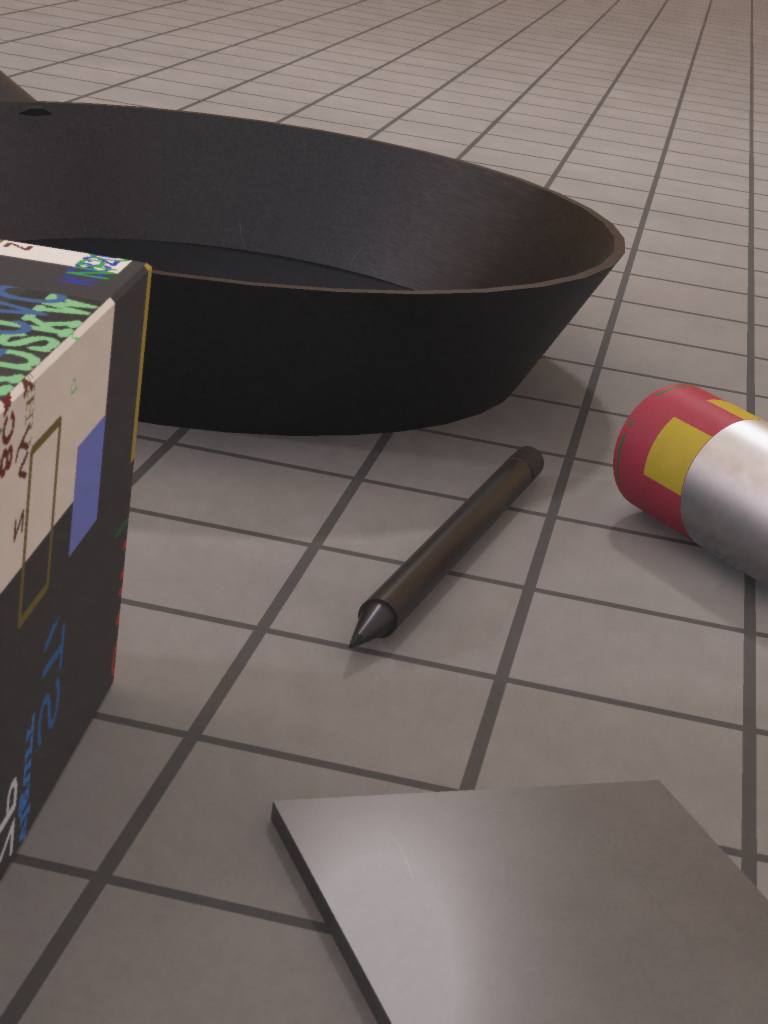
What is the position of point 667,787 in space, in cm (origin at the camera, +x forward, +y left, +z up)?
(32.4, -5.0, -4.8)

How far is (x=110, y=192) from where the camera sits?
0.64 meters

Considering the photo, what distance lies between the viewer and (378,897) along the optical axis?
0.893 ft

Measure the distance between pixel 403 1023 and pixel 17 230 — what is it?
0.42 meters

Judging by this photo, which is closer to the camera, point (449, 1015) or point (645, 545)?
point (449, 1015)

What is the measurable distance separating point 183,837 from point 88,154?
1.295ft

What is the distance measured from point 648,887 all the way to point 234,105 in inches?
29.19

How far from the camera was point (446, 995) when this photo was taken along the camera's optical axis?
0.825ft

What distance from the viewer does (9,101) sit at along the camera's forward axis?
0.62 m

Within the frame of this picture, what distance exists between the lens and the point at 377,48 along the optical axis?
128.5 centimetres

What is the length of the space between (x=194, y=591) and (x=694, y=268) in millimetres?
414

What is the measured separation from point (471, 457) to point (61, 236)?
21.1 centimetres

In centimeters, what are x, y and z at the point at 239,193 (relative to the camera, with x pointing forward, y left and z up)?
(64.8, 5.1, 11.2)

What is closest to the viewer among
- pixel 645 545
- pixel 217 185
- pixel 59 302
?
pixel 59 302

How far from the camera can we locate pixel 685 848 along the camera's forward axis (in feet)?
0.98

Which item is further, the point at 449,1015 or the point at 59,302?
the point at 59,302

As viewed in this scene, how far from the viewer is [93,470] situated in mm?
284

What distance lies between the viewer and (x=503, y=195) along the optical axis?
61.5 centimetres

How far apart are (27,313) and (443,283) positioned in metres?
0.36

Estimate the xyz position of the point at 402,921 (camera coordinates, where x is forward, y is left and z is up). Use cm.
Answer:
(26.7, -0.3, -5.9)

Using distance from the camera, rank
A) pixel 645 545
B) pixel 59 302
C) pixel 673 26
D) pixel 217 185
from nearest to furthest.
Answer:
pixel 59 302 < pixel 645 545 < pixel 217 185 < pixel 673 26

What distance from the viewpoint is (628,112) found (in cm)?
115.0
